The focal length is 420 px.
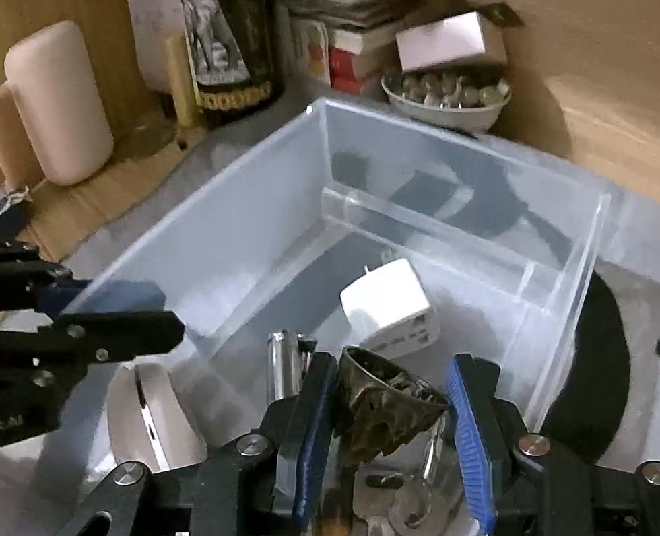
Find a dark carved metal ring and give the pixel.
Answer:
(383, 413)

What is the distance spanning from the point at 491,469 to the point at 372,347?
109 mm

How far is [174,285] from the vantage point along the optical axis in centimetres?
18.1

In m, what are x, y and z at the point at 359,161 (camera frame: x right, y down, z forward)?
(0.016, -0.061, 0.231)

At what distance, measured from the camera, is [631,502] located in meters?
0.051

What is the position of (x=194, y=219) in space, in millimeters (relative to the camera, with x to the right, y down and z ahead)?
(-60, -21, 176)

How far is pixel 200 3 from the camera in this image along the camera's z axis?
239 millimetres

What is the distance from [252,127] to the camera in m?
0.307

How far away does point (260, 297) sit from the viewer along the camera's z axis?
0.735 feet

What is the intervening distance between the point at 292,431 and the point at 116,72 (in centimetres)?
43.6

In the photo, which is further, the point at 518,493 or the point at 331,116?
the point at 331,116

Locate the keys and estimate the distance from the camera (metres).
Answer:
(400, 507), 0.145 metres

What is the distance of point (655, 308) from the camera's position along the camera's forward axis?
0.624 feet

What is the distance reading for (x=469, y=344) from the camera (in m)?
0.193

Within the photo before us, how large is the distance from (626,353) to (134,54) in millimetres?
508

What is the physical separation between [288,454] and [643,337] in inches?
8.23

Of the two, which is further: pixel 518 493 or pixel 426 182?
pixel 426 182

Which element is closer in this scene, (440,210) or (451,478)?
(451,478)

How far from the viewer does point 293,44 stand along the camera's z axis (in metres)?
0.314

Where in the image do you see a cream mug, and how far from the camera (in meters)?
[56,103], 0.284 meters
